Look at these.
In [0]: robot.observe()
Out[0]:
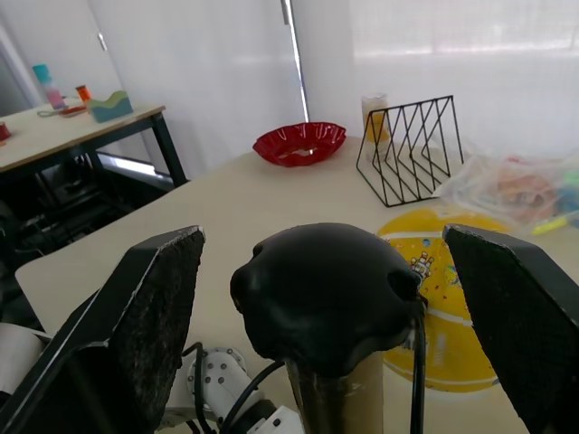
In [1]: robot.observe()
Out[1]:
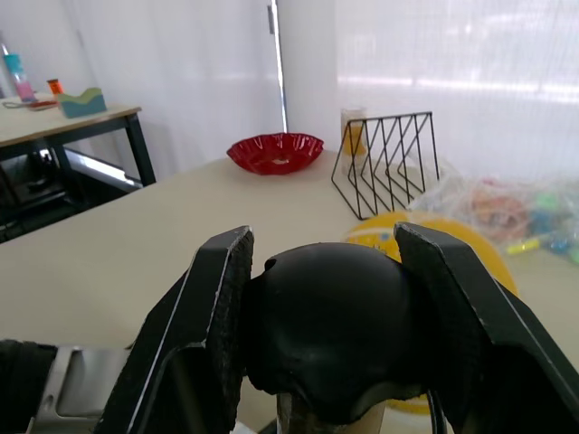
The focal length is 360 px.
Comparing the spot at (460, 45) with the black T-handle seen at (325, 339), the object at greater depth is the spot at (460, 45).
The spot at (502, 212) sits 54.5 cm from the camera.
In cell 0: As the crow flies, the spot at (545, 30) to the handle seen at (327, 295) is 79.4 cm.
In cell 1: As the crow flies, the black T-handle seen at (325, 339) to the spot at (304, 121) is 103.5 cm.
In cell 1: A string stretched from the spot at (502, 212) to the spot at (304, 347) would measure 58.4 cm.
